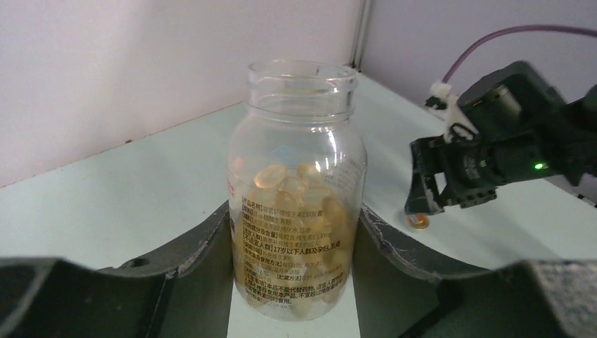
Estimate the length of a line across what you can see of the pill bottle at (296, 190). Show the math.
True span: about 4.5 cm
Edges: (228, 183), (361, 198)
Apparent span = sqrt((361 - 228)^2 + (198 - 183)^2) = 134 px
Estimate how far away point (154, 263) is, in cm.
7.4
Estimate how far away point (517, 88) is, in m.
0.280
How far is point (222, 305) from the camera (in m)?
0.106
